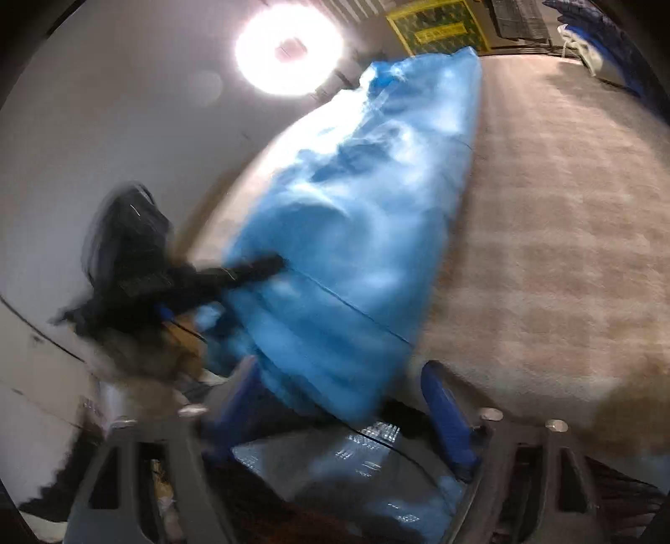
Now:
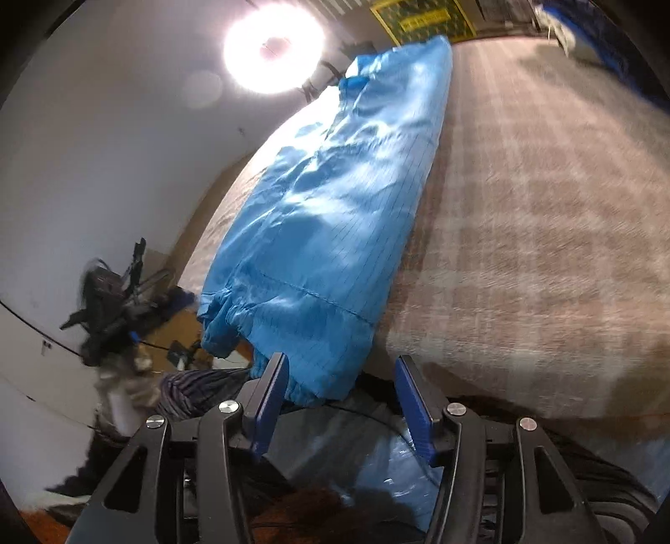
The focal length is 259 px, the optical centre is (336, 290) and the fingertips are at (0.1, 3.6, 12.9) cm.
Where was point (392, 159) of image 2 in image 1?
[423, 162]
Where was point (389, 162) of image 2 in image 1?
[419, 165]
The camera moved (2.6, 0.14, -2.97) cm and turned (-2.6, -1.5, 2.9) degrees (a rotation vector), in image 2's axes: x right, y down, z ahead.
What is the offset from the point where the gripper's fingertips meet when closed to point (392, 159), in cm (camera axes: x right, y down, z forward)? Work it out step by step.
Match in image 1: (423, 162)
Lens distortion: too large to triangulate
Depth ≈ 18.1 cm
Right of the camera ≈ 4.5 cm
Down from the camera ≈ -10.3 cm
Offset = (right, down, depth) − fingertips = (4.5, -10.3, 18.1) − (0.1, 3.6, 12.9) = (4.4, -13.9, 5.2) cm
Between the fingers? no
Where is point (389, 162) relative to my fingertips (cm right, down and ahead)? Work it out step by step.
Match in image 1: (419, 165)
Lens distortion: too large to triangulate
Depth ≈ 18.1 cm
Right of the camera ≈ 4.2 cm
Down from the camera ≈ -10.0 cm
Offset = (right, down, depth) − fingertips = (4.2, -10.0, 18.1) − (0.1, 3.6, 12.9) = (4.1, -13.6, 5.2) cm
Between the fingers? no
